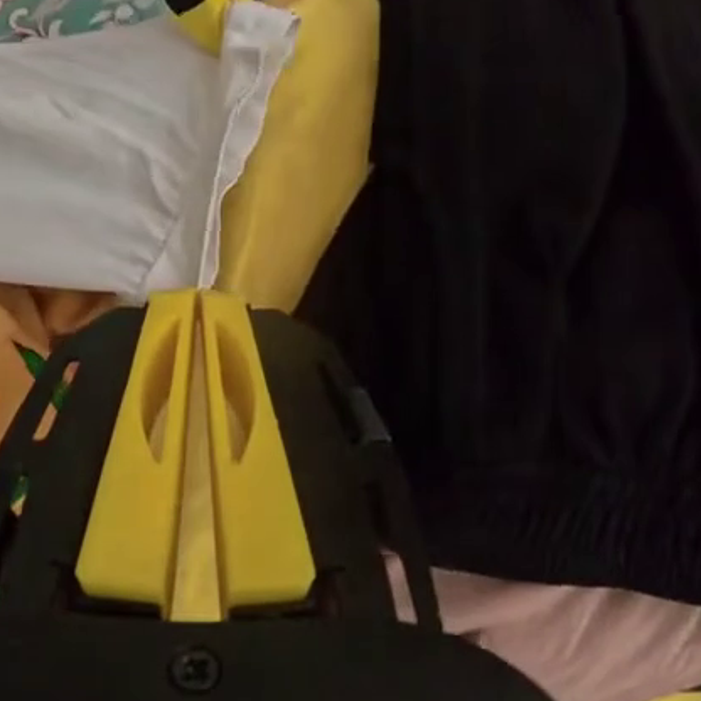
Please report the distance between the lens and the spot at pixel x=444, y=452. Report lengths in millimeters.
=> 167
Please report the distance between the lens and the spot at pixel x=492, y=283. Report lengths in millimeters.
=> 180
Please report the distance between the lens and the spot at pixel x=487, y=174. Report lengths in millimeters.
=> 189
Please report the distance between the lens and the spot at pixel x=494, y=386. Report lengths in millimeters.
=> 172
Please report the distance between the lens and the spot at pixel x=341, y=157. Report lengths in millimeters.
=> 216
Please report the distance between the lens and the spot at pixel x=444, y=455. Report lengths in millimeters.
=> 168
How far from the camera would you say the spot at pixel x=595, y=211 is, in millimeters?
=> 212
What's the spatial distance between the spot at pixel x=444, y=455 and the spot at pixel x=595, y=211, in millimeters?
=> 137
